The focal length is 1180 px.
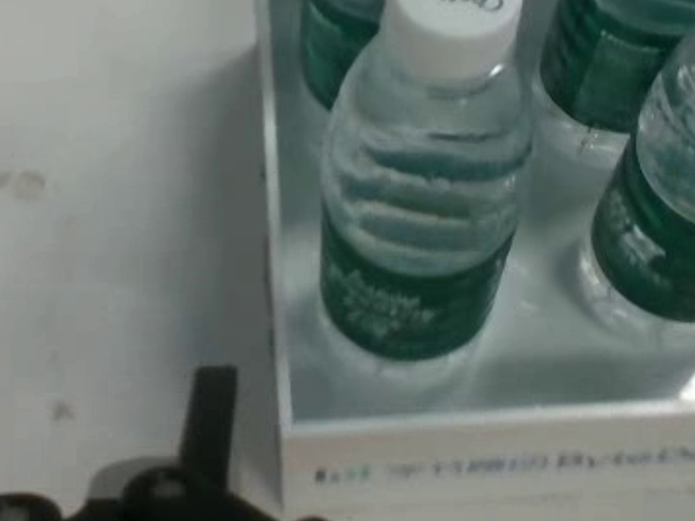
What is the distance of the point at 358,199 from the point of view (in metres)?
0.34

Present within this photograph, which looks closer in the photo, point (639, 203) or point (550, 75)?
point (639, 203)

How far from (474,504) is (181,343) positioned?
4.74 inches

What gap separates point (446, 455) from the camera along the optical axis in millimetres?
379

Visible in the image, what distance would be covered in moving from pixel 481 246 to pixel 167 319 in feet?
0.48

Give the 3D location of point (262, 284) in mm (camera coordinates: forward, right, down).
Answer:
(456, -33, 9)

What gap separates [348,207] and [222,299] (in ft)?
0.41

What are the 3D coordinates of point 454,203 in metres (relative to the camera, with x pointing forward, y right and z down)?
(0.331, 0.030, -0.016)

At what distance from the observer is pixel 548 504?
0.42m

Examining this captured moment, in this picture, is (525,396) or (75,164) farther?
(75,164)

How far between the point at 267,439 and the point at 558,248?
13.5cm

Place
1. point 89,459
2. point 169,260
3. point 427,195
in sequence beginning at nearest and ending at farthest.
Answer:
point 427,195 → point 89,459 → point 169,260

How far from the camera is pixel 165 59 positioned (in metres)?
0.50

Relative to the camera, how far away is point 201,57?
19.83 inches

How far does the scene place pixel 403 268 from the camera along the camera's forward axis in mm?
354

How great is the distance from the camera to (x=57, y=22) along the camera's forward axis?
0.51m

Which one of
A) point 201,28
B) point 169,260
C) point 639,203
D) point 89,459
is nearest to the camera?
point 639,203

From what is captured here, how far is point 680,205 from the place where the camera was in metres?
0.36

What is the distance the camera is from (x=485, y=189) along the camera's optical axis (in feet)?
1.08

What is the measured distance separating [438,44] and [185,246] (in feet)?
0.66

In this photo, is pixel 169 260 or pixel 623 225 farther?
pixel 169 260

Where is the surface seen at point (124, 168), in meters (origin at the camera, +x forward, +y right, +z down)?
(0.477, -0.090, -0.037)
